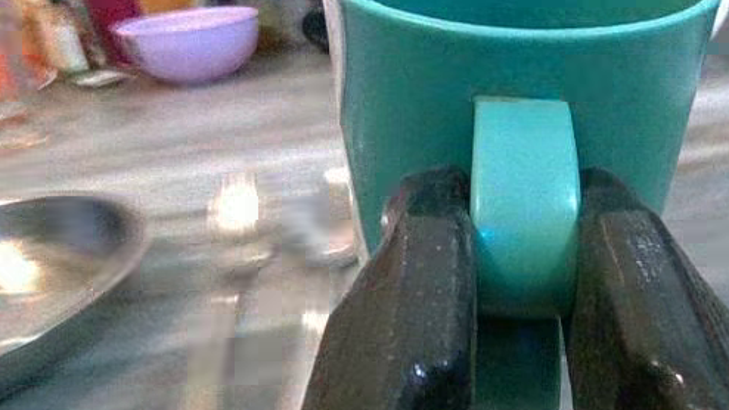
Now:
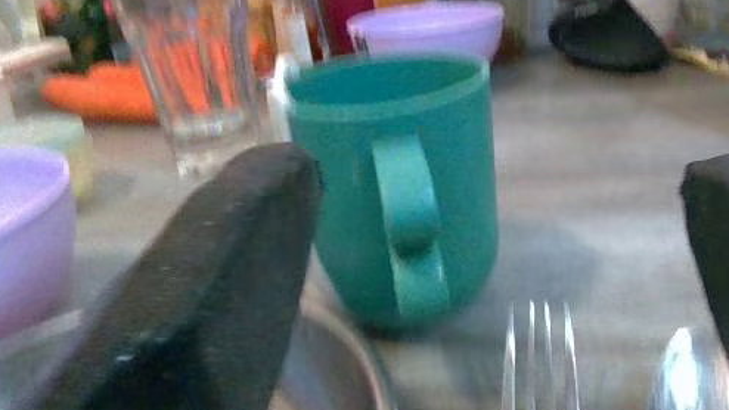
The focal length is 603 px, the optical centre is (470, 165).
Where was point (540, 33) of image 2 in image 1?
[295, 29]
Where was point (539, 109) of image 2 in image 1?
[290, 86]
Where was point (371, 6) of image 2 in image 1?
[137, 12]
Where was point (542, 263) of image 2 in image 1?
[275, 171]
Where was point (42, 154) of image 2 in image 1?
out of view
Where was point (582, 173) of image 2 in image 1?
[313, 122]
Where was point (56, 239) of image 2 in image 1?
out of view
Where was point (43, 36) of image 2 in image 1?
out of view
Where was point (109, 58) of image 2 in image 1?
out of view
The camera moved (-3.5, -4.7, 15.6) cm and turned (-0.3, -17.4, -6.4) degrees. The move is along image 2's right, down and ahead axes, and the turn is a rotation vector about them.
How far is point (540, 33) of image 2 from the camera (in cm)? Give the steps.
Match in image 1: (295, 29)
Lens distortion: small
Corrected for the turn = (295, 29) rotated by (0.3, 17.4, 6.4) degrees = (498, 23)
Shift in x = 498 − 540 = -42 px
Pixels from centre = 498 − 470 = 28 px
Depth = (focal length × move right − pixels from centre × move ahead) ÷ shift = (603 × (-3.5) − 28 × 15.6) ÷ (-42) = (-2110.5 − 436.8) ÷ (-42) = -2547.3 ÷ (-42) = 60.7 cm
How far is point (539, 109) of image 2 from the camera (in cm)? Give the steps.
Match in image 1: (290, 86)
Lens distortion: small
Corrected for the turn = (290, 86) rotated by (0.3, 17.4, 6.4) degrees = (487, 77)
Shift in x = 487 − 539 = -52 px
Pixels from centre = 487 − 470 = 17 px
Depth = (focal length × move right − pixels from centre × move ahead) ÷ shift = (603 × (-3.5) − 17 × 15.6) ÷ (-52) = (-2110.5 − 265.2) ÷ (-52) = -2375.7 ÷ (-52) = 45.7 cm
